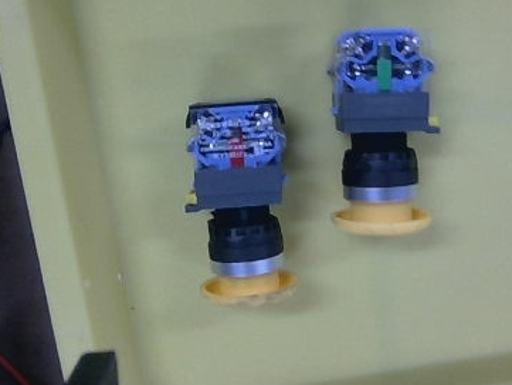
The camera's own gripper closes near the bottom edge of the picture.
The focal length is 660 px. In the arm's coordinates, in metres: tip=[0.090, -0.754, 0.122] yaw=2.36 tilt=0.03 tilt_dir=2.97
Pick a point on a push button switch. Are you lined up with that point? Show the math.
Push button switch: pixel (240, 201)
Going straight down, the gripper lands at: (289, 247)
Offset right in the image ≈ -0.020 m
Offset up in the image ≈ 0.026 m
Image right, in the arm's axes = (cos(yaw), sin(yaw)) = (cos(2.36), sin(2.36)) = (-0.710, 0.704)
Image up, in the arm's axes = (-sin(yaw), cos(yaw)) = (-0.704, -0.710)
Move = offset right × image right + offset up × image up = -0.020 × (-0.710, 0.704) + 0.026 × (-0.704, -0.710) = (-0.004, -0.033) m
New position = tip + move = (0.090, -0.754) + (-0.004, -0.033) = (0.086, -0.787) m
Length of the move = √((-0.004)² + (-0.033)²) = 0.033 m
Lined up (within 0.02 m)? 0.033 ≥ 0.02, so no
